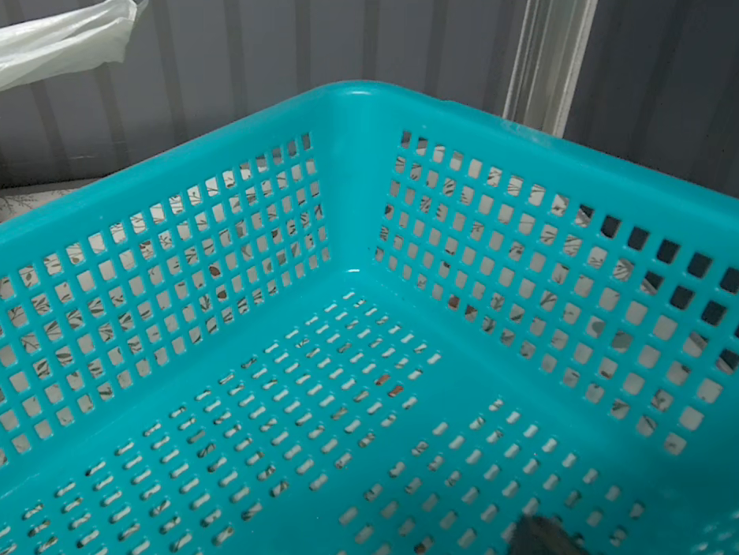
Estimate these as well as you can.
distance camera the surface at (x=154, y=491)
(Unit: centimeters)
The depth is 22.2cm.
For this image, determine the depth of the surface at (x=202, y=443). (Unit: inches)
Looks like 9.4in.
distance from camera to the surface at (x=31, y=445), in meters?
Its depth is about 0.213m.
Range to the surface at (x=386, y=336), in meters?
It's 0.294m away.
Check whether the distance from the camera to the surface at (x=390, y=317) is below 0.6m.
Yep.
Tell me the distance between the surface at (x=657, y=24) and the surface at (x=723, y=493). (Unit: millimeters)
Around 289mm, point to point.
